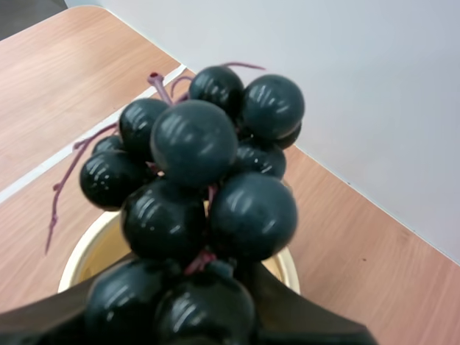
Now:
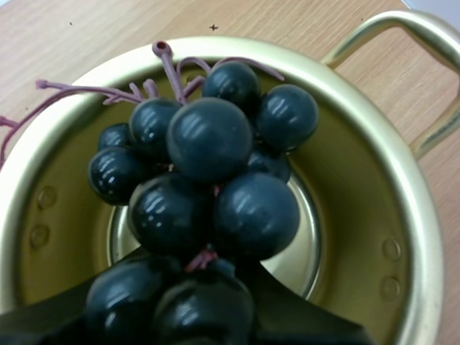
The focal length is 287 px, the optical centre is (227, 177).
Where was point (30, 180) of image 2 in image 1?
[81, 266]
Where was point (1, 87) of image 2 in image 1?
[45, 218]
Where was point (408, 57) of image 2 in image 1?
[294, 168]
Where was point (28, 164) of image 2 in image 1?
[80, 257]
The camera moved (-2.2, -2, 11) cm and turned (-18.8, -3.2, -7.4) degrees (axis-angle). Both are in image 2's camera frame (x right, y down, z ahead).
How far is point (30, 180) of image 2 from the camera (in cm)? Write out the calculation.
Same point in image 1: (81, 266)
Lens distortion: small
With the camera's turn undone = (81, 266) rotated by (18.8, 3.2, 7.4) degrees = (102, 151)
Shift in x = 102 − 30 = 72 px
Pixels from centre = 102 − 227 = -125 px
Depth = (focal length × move right − pixels from centre × move ahead) ÷ shift = (287 × (-2.2) − (-125) × 11) ÷ 72 = (-631.4 − (-1375)) ÷ 72 = 743.6 ÷ 72 = 10.3 cm
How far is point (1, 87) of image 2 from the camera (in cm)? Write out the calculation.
Same point in image 1: (45, 218)
Lens distortion: small
With the camera's turn undone = (45, 218) rotated by (18.8, 3.2, 7.4) degrees = (66, 101)
Shift in x = 66 − 1 = 65 px
Pixels from centre = 66 − 227 = -161 px
Depth = (focal length × move right − pixels from centre × move ahead) ÷ shift = (287 × (-2.2) − (-161) × 11) ÷ 65 = (-631.4 − (-1771)) ÷ 65 = 1139.6 ÷ 65 = 17.5 cm
